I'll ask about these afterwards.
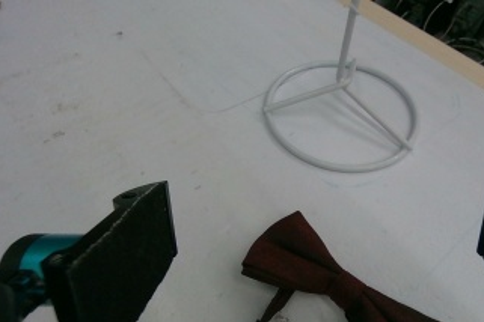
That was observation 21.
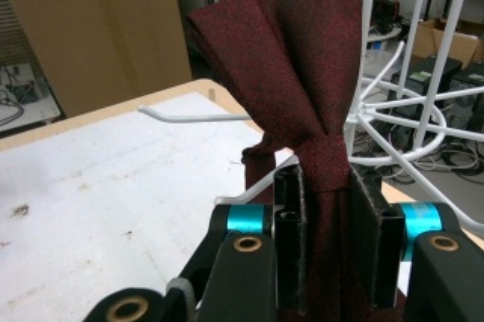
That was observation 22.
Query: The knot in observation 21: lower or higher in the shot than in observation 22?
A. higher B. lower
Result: B
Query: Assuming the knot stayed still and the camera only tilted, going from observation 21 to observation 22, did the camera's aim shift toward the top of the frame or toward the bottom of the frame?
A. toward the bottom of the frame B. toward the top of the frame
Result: A
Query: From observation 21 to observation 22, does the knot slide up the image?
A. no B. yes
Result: B
